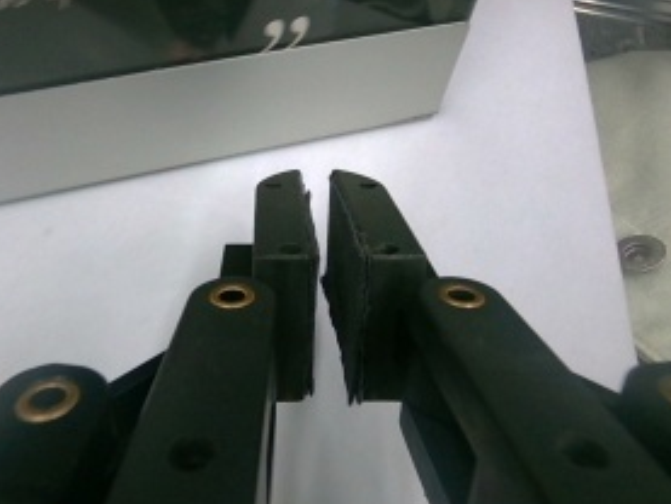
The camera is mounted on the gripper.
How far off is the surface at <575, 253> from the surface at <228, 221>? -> About 8.9 centimeters
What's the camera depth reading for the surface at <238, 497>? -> About 4.6 centimeters
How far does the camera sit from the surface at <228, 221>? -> About 12.6 centimeters
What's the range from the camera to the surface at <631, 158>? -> About 22.3 centimeters
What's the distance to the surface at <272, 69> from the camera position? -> About 11.4 centimeters
